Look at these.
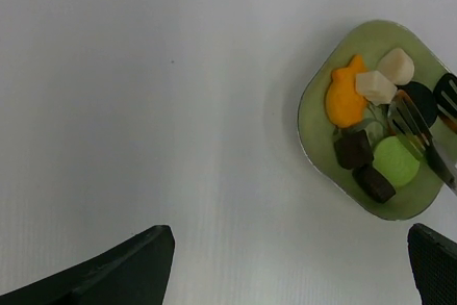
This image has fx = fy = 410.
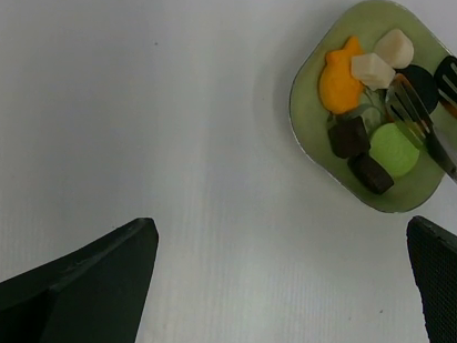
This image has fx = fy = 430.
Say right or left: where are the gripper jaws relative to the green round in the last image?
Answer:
left
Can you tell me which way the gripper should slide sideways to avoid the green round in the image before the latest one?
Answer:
left
